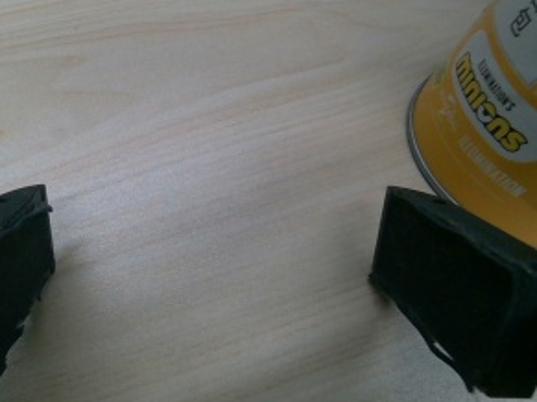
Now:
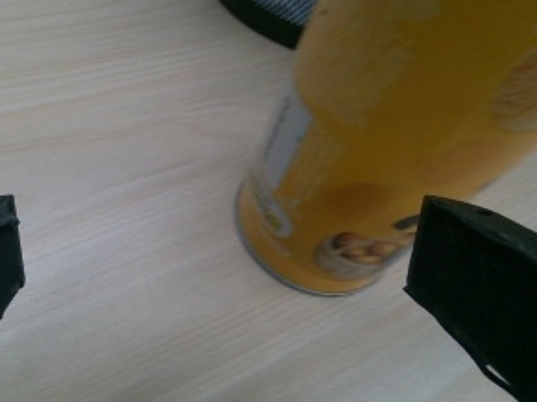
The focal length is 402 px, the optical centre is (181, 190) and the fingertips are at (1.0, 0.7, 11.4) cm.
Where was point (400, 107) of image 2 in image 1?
out of view
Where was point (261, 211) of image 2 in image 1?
[481, 120]
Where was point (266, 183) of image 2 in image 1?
[509, 74]
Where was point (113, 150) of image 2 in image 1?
[234, 41]
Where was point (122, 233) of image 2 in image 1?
[250, 148]
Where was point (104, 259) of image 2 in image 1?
[226, 180]
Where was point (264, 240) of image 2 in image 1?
[473, 167]
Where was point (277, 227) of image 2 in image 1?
[517, 146]
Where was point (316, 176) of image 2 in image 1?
out of view
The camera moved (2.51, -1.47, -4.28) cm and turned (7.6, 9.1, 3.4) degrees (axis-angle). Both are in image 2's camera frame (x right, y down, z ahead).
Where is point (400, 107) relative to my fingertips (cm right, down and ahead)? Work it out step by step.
Match in image 1: out of view, so can't triangulate
Depth ≈ 9.4 cm
Right of the camera = (x - centre x) * depth / focal length = (400 - 181) * 9.4 / 402 = 5.1 cm
Down from the camera = (y - centre y) * depth / focal length = (107 - 190) * 9.4 / 402 = -1.9 cm
From the fingertips = (right, down, depth) - fingertips = (5.1, -1.9, 9.4) - (1.0, 0.7, 11.4) = (4.1, -2.6, -2.0) cm
Would the fingertips close on that exact spot? no
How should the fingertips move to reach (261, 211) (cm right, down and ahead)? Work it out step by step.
Match in image 1: (481, 120)
Lens distortion: small
With the camera's turn undone = (481, 120) rotated by (-7.6, -9.1, -3.4) degrees = (385, 164)
Parallax in x = 385 - 261 = 124 px
Pixels from centre = 385 - 181 = 204 px
Depth = (focal length * move right - pixels from centre * move ahead) / parallax = (402 * 2.51 - 204 * (-4.28)) / 124 = (1009.02 - (-873.12)) / 124 = 1882.14 / 124 = 15.2 cm
Right of the camera = (x - centre x) * depth / focal length = (261 - 181) * 15.2 / 402 = 3.0 cm
Down from the camera = (y - centre y) * depth / focal length = (211 - 190) * 15.2 / 402 = 0.8 cm
From the fingertips = (right, down, depth) - fingertips = (3.0, 0.8, 15.2) - (1.0, 0.7, 11.4) = (2.0, 0.1, 3.8) cm
Would the fingertips close on that exact spot? no
